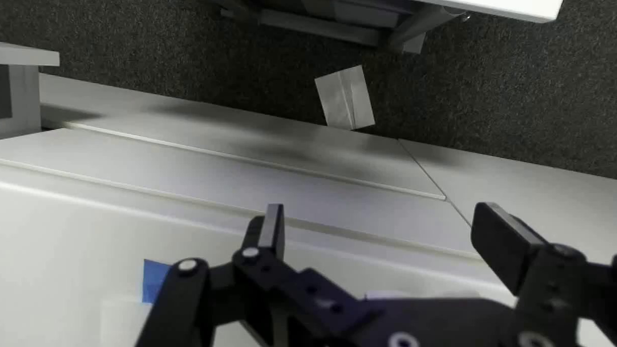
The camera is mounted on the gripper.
How far is the surface at (542, 142) from where the picture was taken? Use a full sentence. -> From the viewpoint of this photo, the surface at (542, 142) is 1124 mm away.
Straight-line distance, the surface at (440, 224) to the floor at (141, 62)? Use a full sentence. -> The distance separating the surface at (440, 224) and the floor at (141, 62) is roughly 1138 mm.
Give an estimate of the distance between the surface at (161, 88) and the surface at (66, 123). Use a full sentence. -> The straight-line distance between the surface at (161, 88) and the surface at (66, 123) is 718 mm.
